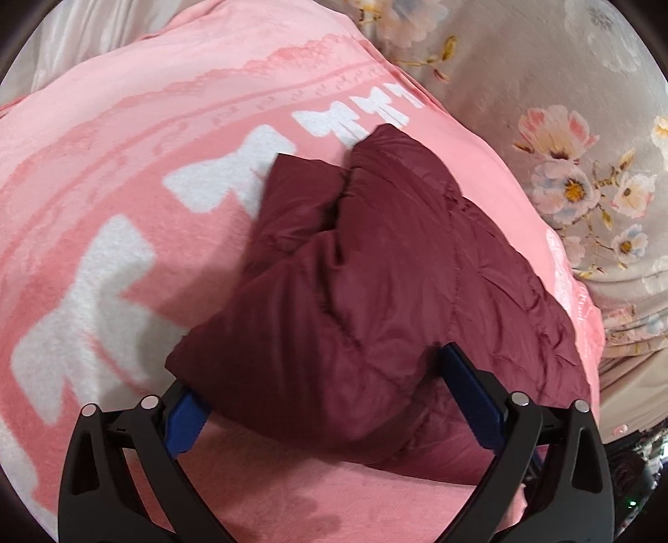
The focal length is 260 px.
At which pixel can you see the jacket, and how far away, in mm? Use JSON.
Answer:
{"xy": [375, 271], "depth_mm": 105}

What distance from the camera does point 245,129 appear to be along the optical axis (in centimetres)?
18.6

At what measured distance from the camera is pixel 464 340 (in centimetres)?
12.9

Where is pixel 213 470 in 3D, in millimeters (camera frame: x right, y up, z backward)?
(-53, -88, -78)

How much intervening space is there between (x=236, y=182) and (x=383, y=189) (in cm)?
9.6

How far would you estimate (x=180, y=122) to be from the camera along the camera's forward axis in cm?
15.8

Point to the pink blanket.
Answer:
[104, 209]

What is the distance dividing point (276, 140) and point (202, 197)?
0.093 meters

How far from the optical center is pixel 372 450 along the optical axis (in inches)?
3.32

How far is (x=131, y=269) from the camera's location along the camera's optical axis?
0.330 feet

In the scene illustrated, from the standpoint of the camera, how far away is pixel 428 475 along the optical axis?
0.099 meters

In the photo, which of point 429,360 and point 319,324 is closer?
point 319,324

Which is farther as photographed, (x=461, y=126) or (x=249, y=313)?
(x=461, y=126)

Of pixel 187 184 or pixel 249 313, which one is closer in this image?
pixel 249 313

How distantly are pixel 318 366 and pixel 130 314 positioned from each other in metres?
0.092

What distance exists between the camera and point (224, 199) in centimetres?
14.6

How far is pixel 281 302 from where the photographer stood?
0.087 metres

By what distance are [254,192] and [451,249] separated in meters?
0.136

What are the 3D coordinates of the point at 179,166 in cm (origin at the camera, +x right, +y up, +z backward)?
(-10.4, 7.0, -14.0)
